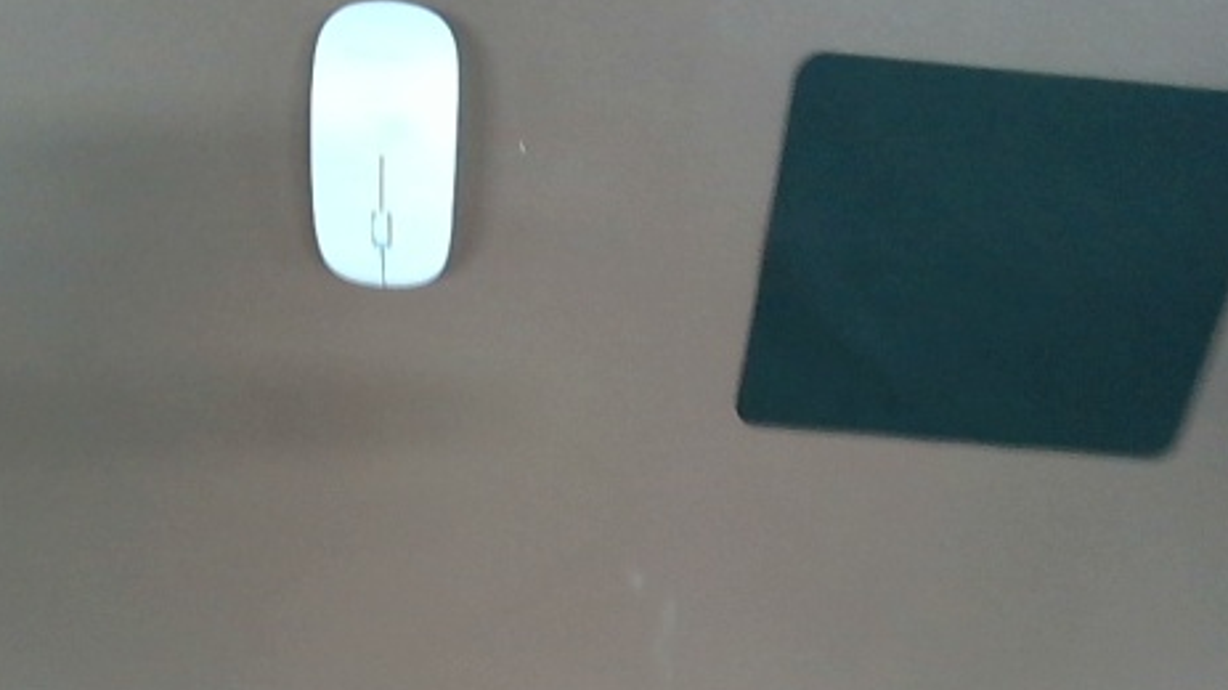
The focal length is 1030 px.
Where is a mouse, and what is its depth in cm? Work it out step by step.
Location: (383, 67)
Endpoints: (384, 1), (384, 287)
Span in pixels = 287 − 1 = 286 px
True span ≈ 11.4 cm
Depth = focal length × true span ÷ span in pixels = 1030 × 11.4 ÷ 286 = 41.1 cm
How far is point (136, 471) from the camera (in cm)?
48.8
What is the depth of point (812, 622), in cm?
51.4
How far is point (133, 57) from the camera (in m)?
0.416
